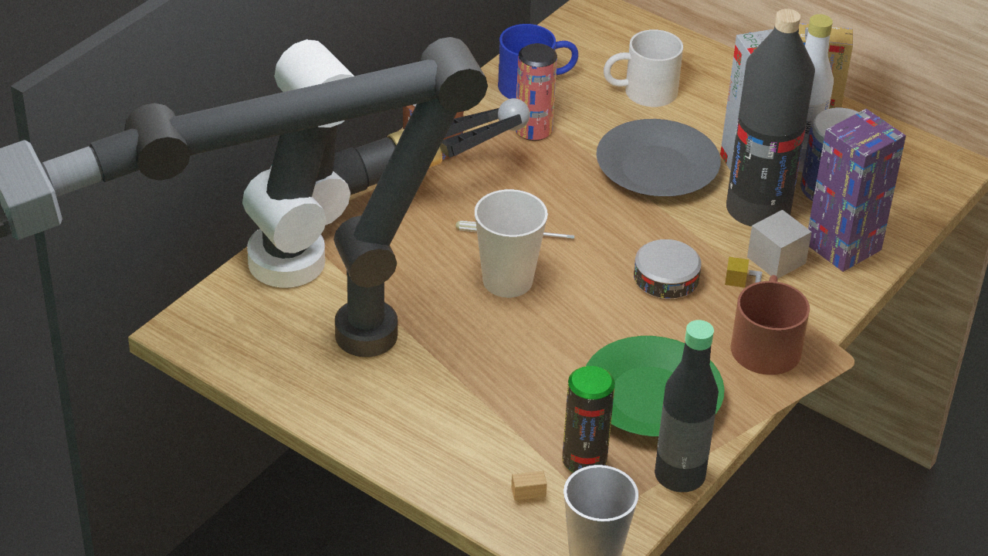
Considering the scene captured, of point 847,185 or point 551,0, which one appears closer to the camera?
point 847,185

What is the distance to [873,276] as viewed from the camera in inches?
102.79

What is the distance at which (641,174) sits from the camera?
274.6 centimetres

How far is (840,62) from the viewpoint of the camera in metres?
2.712

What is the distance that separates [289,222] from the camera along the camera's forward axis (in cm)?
248.8

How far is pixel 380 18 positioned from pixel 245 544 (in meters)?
0.823

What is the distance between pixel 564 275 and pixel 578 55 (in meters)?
0.427

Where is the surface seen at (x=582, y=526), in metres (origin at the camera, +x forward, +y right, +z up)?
(2.156, 0.095, -0.267)

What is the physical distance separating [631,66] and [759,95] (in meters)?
0.346

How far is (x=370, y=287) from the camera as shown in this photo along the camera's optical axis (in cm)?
240.9

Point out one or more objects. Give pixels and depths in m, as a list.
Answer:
- ball (513, 110): 2.648 m
- box (854, 188): 2.527 m

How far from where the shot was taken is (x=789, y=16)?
98.40 inches

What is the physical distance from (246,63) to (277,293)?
0.324 meters

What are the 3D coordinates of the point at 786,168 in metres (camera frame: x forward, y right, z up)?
(2.614, 0.381, 0.143)

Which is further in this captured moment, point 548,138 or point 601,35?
point 601,35

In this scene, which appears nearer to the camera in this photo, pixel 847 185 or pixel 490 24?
pixel 847 185

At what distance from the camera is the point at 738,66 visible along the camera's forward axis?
2.668m

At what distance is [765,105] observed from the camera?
254.5 cm
